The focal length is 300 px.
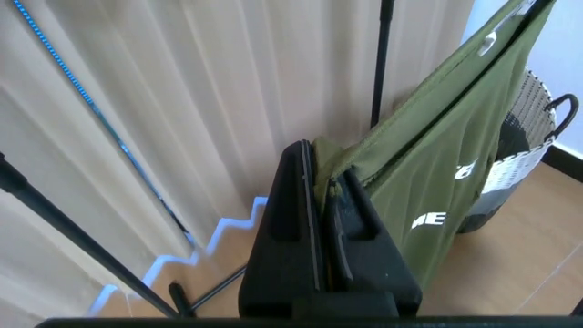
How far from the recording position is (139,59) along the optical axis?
2.145ft

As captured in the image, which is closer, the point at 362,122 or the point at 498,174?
the point at 498,174

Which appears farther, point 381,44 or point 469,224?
point 469,224

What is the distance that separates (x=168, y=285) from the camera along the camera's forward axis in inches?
40.81

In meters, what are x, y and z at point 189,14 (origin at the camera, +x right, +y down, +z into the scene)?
(-0.221, -0.334, 0.661)

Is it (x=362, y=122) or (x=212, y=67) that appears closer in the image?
(x=212, y=67)

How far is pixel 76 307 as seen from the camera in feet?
3.117

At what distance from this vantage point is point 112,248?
0.897 metres

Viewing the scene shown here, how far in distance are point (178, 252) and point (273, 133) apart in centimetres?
55.3

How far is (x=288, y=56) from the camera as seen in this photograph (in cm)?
86.2

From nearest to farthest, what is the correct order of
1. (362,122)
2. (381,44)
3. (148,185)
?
1. (381,44)
2. (148,185)
3. (362,122)

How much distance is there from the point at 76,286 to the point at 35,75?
0.698m

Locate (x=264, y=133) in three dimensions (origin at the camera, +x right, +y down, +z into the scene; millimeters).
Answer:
(-77, -94, 953)

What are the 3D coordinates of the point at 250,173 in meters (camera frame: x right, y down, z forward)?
(-0.137, 0.039, 1.081)

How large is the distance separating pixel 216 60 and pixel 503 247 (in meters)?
1.105

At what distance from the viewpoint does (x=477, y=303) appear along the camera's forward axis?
35.30 inches

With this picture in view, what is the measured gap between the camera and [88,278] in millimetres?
958

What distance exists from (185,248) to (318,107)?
2.253 feet

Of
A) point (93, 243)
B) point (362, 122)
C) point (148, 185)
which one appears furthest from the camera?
point (362, 122)

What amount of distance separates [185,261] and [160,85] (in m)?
0.679

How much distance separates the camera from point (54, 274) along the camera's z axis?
33.47 inches

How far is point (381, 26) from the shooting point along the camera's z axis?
0.661 meters

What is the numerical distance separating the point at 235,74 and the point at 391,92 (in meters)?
0.724
